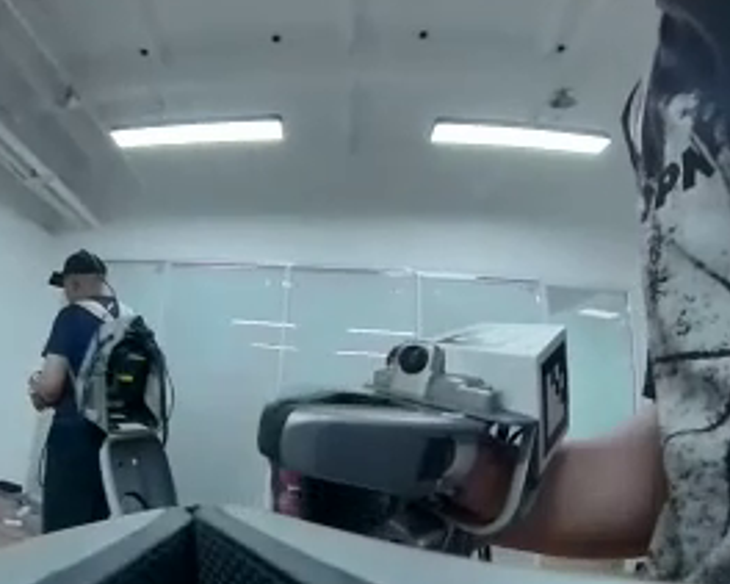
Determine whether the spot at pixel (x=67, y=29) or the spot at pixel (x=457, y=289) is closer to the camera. The spot at pixel (x=67, y=29).
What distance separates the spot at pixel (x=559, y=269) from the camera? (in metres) About 4.10 meters.
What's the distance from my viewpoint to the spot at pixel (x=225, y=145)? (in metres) About 4.07 meters.
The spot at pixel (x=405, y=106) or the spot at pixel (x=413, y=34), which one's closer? The spot at pixel (x=413, y=34).
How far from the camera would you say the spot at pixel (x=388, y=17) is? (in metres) About 2.96 meters.
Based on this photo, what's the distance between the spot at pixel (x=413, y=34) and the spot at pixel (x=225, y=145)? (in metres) About 2.11 meters.
